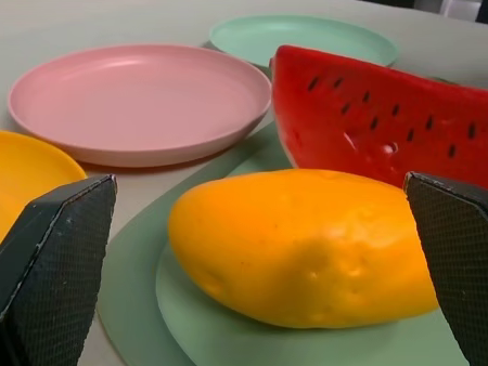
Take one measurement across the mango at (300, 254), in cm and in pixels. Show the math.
Physical size: about 5.7 cm
Opposite edges: (291, 170), (309, 327)
Apparent size = sqrt((309 - 291)^2 + (327 - 170)^2) = 158 px
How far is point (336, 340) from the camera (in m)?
0.15
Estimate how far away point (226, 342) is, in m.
0.15
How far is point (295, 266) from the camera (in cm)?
13.6
